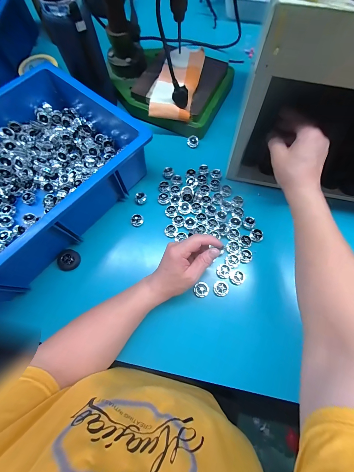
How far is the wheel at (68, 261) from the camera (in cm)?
38.5
